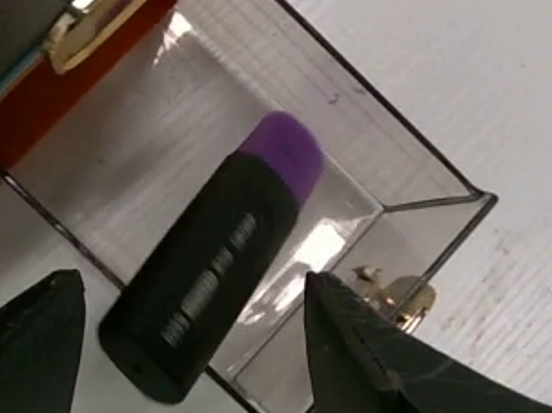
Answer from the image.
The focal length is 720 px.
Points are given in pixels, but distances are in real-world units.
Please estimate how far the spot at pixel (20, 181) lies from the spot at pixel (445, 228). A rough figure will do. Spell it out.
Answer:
thirteen centimetres
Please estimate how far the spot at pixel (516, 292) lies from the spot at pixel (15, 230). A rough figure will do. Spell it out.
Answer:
seventeen centimetres
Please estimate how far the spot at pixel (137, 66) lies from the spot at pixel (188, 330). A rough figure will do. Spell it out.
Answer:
eleven centimetres
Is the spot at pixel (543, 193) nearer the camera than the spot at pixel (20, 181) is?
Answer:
no
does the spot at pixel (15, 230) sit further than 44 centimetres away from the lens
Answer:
no
